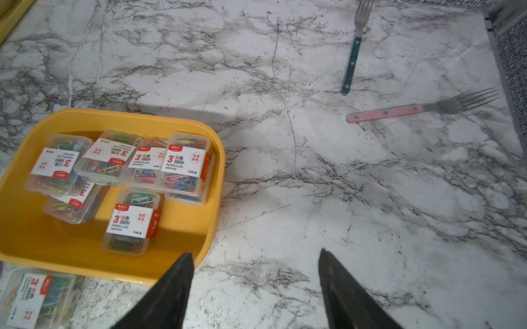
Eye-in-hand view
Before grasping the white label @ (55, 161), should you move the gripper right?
No
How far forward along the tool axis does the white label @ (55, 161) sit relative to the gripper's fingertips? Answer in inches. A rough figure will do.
5 inches
